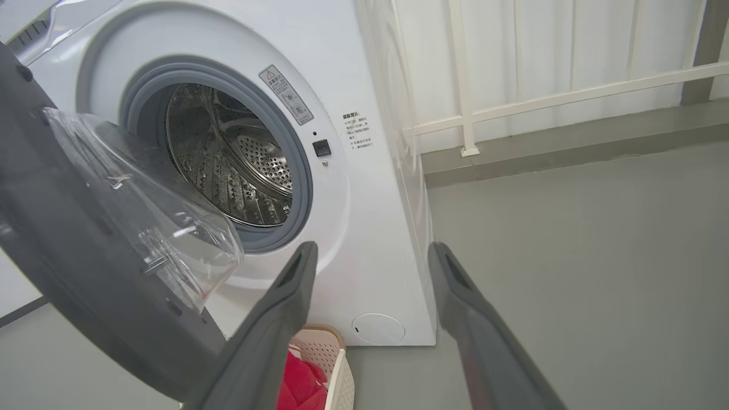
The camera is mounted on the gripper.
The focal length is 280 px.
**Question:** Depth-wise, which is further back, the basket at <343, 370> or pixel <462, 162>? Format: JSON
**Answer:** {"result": "pixel <462, 162>"}

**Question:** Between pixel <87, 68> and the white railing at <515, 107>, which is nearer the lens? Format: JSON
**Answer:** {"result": "pixel <87, 68>"}

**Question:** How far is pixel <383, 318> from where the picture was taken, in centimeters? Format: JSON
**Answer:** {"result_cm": 49.8}

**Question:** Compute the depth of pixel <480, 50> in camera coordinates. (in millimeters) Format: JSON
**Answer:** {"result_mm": 923}

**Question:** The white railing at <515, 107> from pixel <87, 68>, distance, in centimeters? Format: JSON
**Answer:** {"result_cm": 109.6}

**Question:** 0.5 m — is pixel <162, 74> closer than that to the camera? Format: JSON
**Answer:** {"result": true}

